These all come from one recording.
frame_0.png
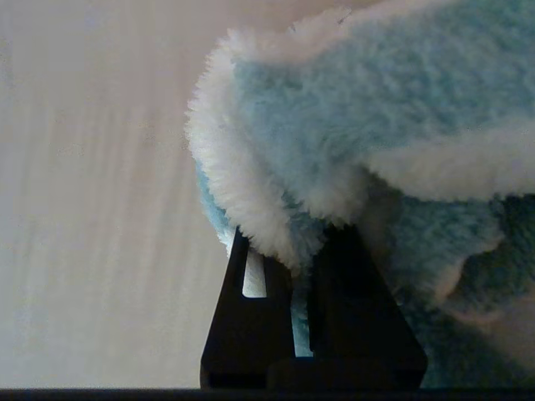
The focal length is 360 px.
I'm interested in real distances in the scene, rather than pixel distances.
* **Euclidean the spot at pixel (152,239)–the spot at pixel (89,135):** 0.06 m
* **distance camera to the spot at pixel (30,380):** 0.20 m
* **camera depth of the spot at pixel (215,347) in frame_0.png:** 0.07 m
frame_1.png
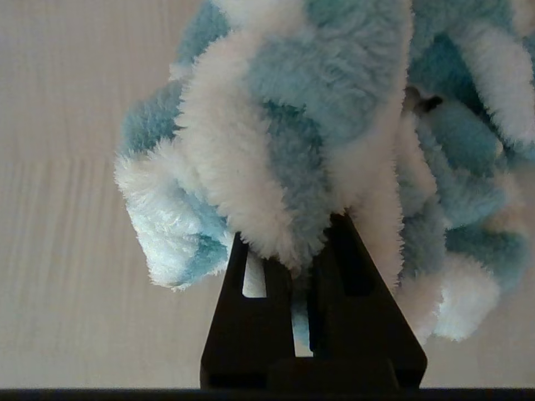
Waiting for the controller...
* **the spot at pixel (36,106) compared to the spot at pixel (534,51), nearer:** the spot at pixel (534,51)
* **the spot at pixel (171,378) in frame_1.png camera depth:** 0.23 m
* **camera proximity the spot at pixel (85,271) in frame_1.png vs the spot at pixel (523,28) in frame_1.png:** the spot at pixel (523,28) in frame_1.png
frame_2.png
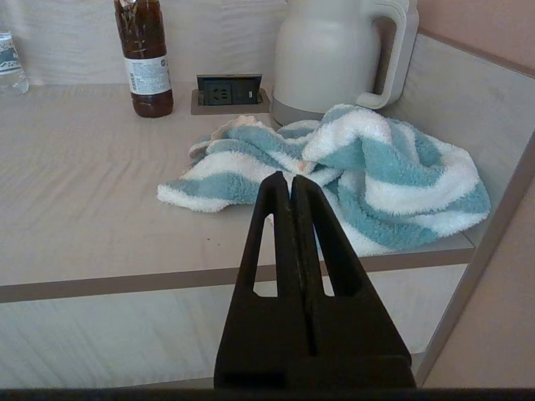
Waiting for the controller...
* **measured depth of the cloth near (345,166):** 0.32 m
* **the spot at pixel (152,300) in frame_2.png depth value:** 0.31 m
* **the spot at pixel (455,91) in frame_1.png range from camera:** 0.20 m
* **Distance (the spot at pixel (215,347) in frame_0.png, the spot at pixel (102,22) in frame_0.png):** 0.18 m
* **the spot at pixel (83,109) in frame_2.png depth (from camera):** 0.59 m
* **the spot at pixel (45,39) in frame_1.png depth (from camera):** 0.27 m
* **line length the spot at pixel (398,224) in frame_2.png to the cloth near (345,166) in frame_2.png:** 0.07 m
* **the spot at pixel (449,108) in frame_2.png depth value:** 0.36 m
